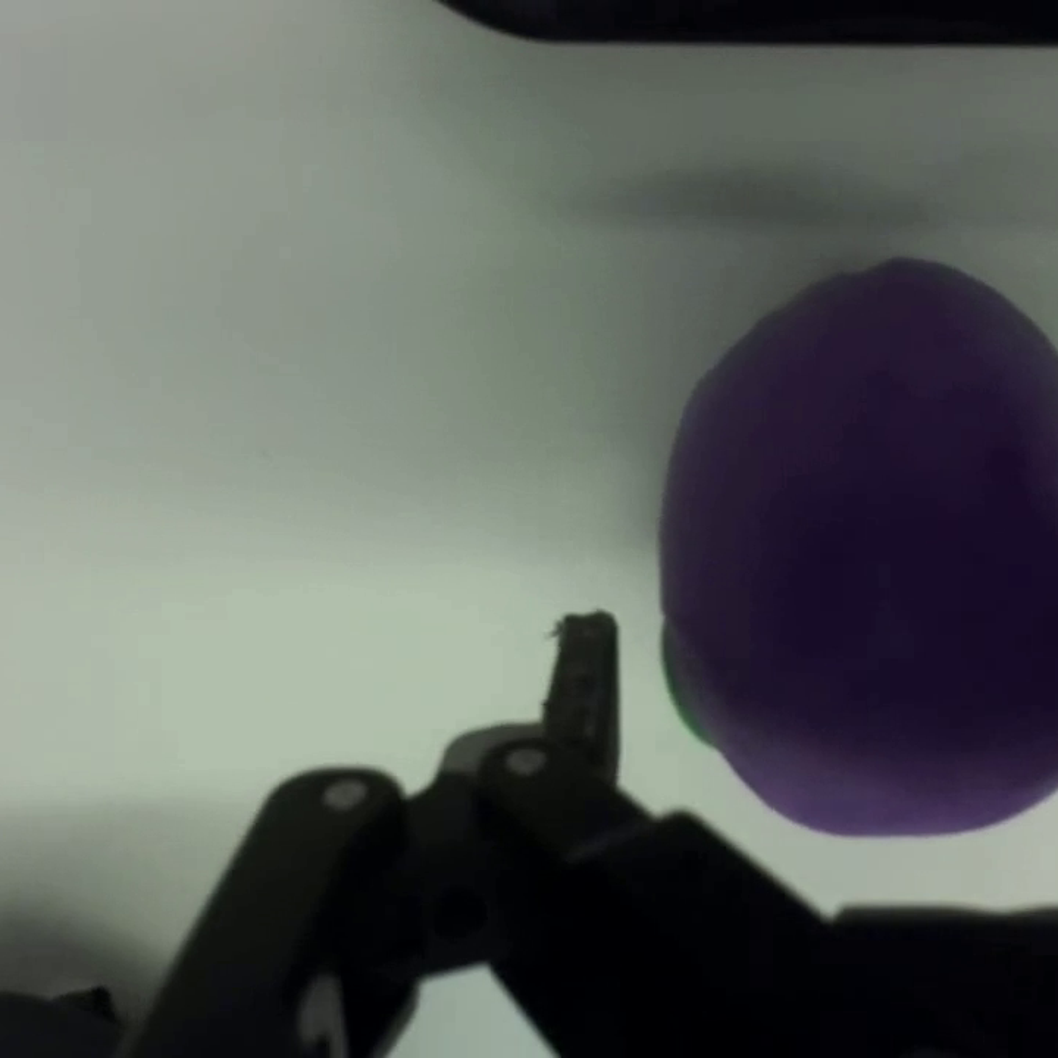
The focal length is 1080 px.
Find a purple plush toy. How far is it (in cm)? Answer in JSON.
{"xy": [891, 531], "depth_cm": 12.5}
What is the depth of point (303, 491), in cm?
20.2
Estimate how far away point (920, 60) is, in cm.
16.9
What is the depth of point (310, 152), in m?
0.183
